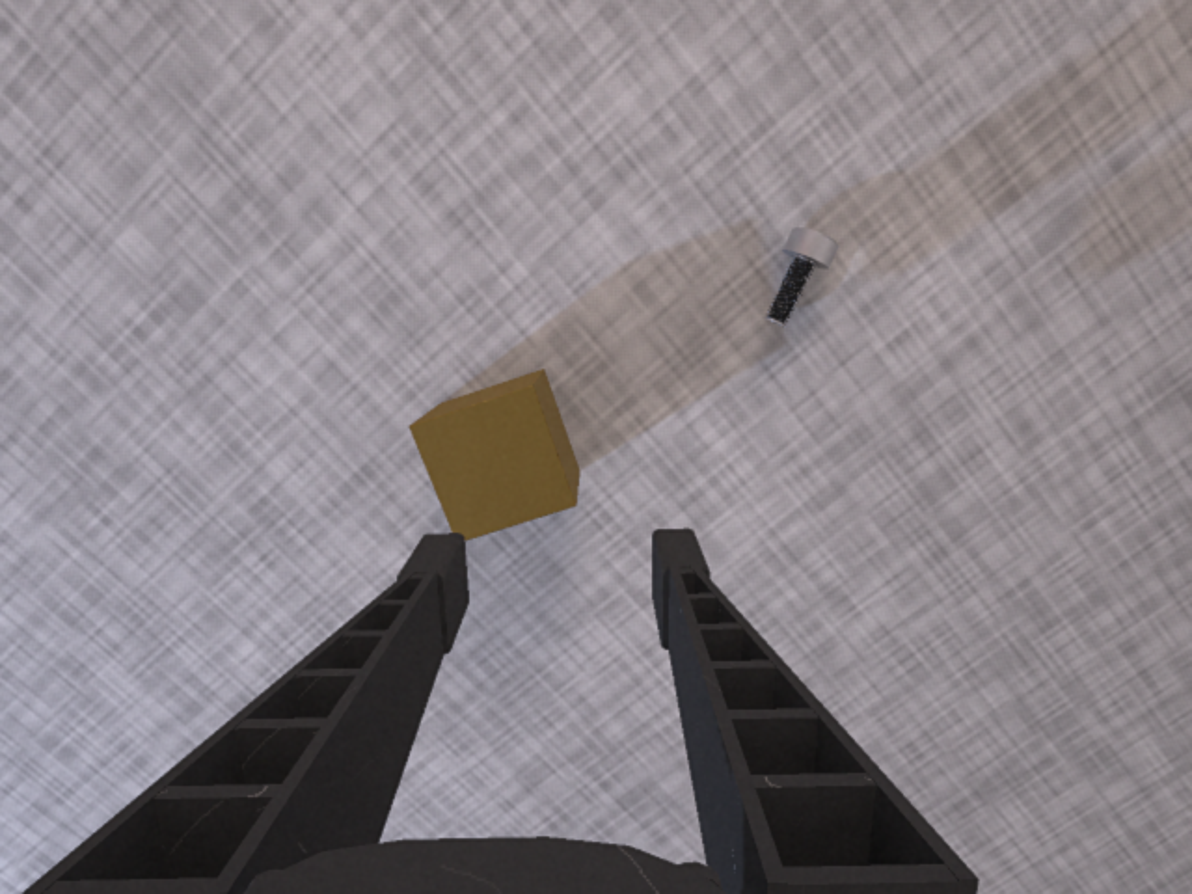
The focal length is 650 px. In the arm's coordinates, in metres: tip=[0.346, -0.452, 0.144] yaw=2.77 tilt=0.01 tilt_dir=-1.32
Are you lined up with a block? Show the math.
Block: at (498, 455)
Going straight down, the gripper lands at: (571, 487)
Error right in the picture ≈ -0.018 m
Error up in the picture ≈ 0.022 m
Picture right, in the arm's axes = (cos(yaw), sin(yaw)) = (cos(2.77), sin(2.77)) = (-0.932, 0.363)
Picture up, in the arm's axes = (-sin(yaw), cos(yaw)) = (-0.363, -0.932)
Move = error right × picture right + error up × picture up = -0.018 × (-0.932, 0.363) + 0.022 × (-0.363, -0.932) = (0.009, -0.027) m
New position = tip + move = (0.346, -0.452) + (0.009, -0.027) = (0.355, -0.479) m
Distance to move = √(0.009² + (-0.027)²) = 0.028 m
Lined up (within 0.02 m)? 0.028 ≥ 0.02, so no
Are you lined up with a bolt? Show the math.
Bolt: at (805, 257)
Going straight down, the gripper lands at: (571, 487)
Error right in the picture ≈ 0.075 m
Error up in the picture ≈ 0.075 m
Picture right, in the arm's axes = (cos(yaw), sin(yaw)) = (cos(2.77), sin(2.77)) = (-0.932, 0.363)
Picture up, in the arm's axes = (-sin(yaw), cos(yaw)) = (-0.363, -0.932)
Move = error right × picture right + error up × picture up = 0.075 × (-0.932, 0.363) + 0.075 × (-0.363, -0.932) = (-0.097, -0.043) m
New position = tip + move = (0.346, -0.452) + (-0.097, -0.043) = (0.249, -0.495) m
Distance to move = √((-0.097)² + (-0.043)²) = 0.106 m
Lined up (within 0.02 m)? 0.106 ≥ 0.02, so no
